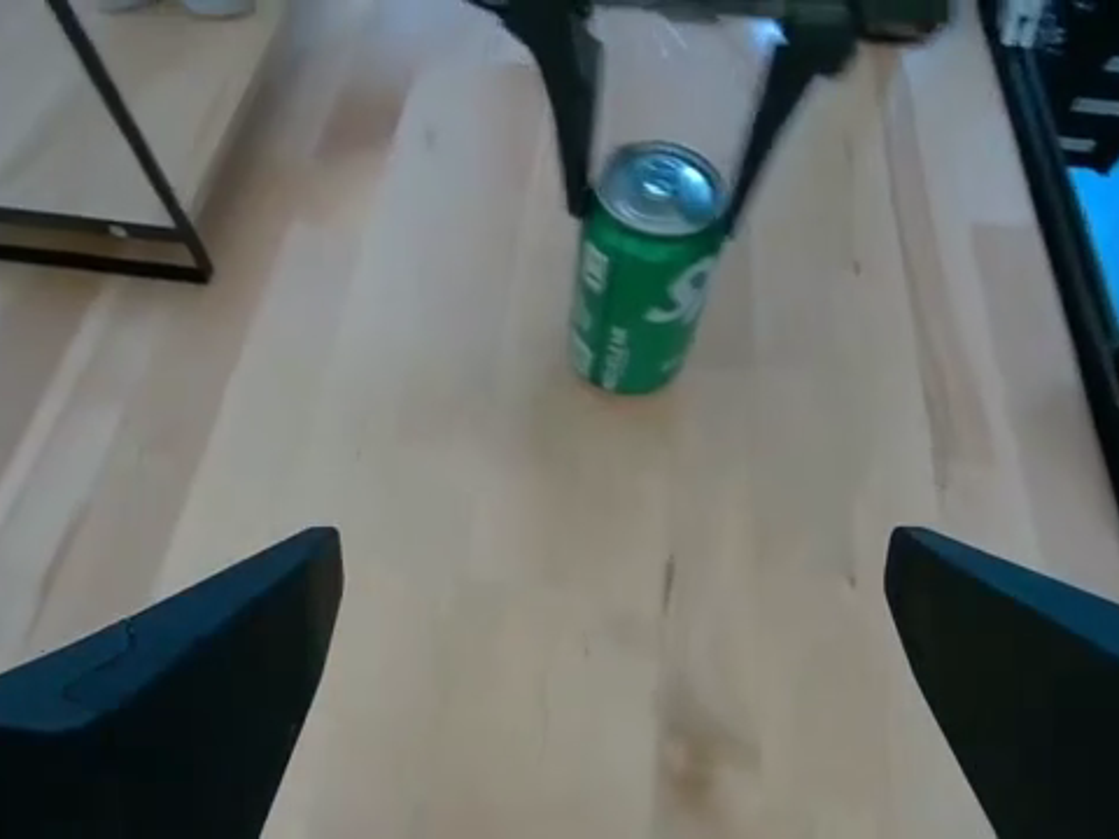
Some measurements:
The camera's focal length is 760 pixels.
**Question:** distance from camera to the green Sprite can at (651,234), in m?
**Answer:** about 0.312 metres

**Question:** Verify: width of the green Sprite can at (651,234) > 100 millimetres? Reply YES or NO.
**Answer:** NO

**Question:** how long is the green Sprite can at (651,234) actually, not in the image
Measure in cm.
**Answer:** about 12.8 centimetres

